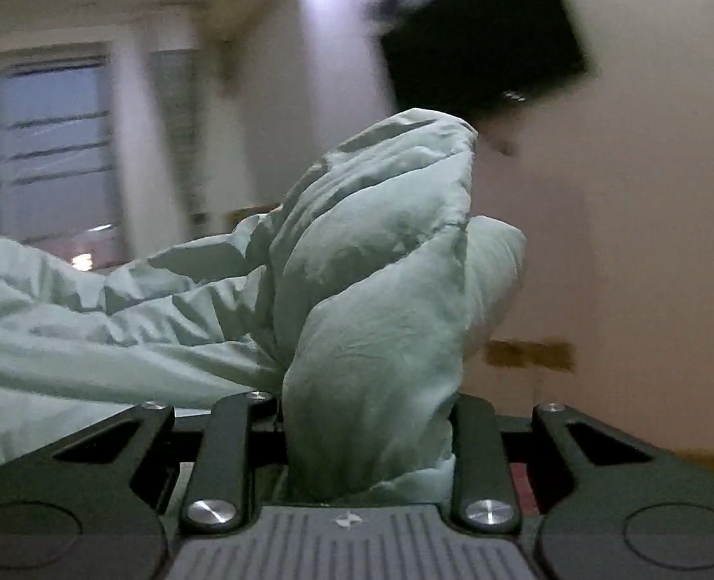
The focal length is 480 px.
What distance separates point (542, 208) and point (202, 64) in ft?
6.930

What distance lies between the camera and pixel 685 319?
91.0 centimetres

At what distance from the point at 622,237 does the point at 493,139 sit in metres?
0.452

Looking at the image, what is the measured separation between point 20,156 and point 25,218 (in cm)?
34.8

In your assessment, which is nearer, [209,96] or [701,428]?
[701,428]

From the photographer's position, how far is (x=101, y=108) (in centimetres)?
230.3

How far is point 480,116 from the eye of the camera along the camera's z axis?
3.930 ft

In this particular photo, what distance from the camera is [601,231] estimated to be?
1048mm

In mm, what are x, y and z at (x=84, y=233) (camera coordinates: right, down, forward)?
(-1479, -297, 2258)

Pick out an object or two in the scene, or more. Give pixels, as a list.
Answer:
- jacket [380, 315]

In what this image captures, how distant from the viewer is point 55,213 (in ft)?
7.115

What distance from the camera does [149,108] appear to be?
232.9cm

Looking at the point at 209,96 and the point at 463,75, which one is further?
the point at 209,96

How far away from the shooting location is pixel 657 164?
0.883m

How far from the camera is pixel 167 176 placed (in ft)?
7.839

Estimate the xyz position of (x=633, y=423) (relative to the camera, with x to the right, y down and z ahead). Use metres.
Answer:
(0.727, 0.358, 1.070)

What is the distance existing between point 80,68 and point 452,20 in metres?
2.236

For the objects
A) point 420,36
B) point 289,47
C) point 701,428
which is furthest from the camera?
point 289,47
